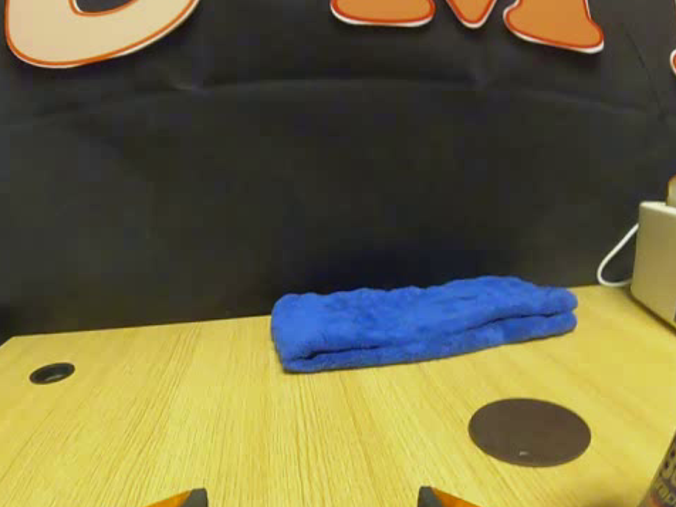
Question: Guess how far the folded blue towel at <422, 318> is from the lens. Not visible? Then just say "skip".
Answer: Approx. 51 cm

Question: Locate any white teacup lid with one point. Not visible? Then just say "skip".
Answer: skip

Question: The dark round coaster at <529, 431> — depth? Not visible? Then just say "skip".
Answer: Approx. 32 cm

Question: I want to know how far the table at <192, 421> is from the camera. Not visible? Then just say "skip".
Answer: Approx. 36 cm

